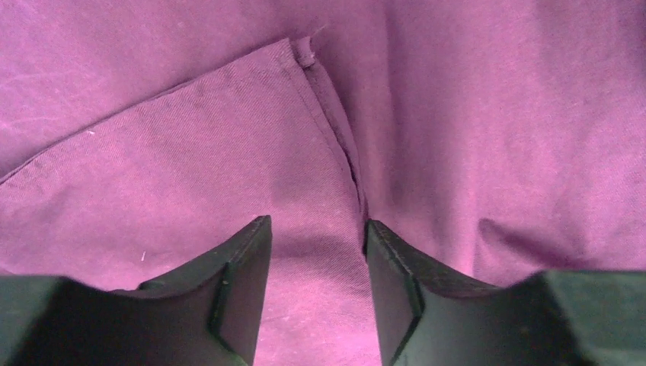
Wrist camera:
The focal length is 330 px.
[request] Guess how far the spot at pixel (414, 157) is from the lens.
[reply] Approximately 0.135 m
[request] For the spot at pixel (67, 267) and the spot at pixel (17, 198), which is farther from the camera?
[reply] The spot at pixel (67, 267)
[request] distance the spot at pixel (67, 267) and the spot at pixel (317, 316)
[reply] Approximately 0.179 m
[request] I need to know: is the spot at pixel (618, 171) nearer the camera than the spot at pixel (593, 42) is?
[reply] No
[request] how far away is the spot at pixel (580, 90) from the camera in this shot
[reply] Approximately 0.111 m
